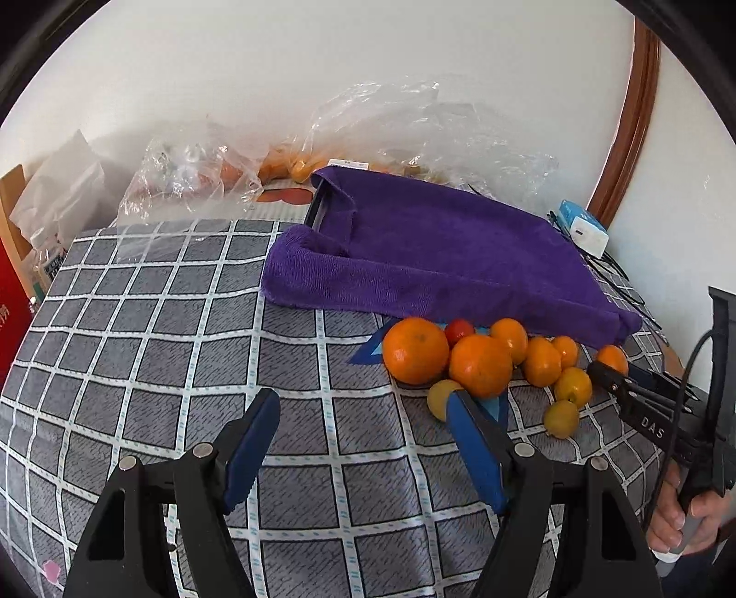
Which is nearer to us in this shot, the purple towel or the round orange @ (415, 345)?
The round orange.

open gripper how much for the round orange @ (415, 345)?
39 mm.

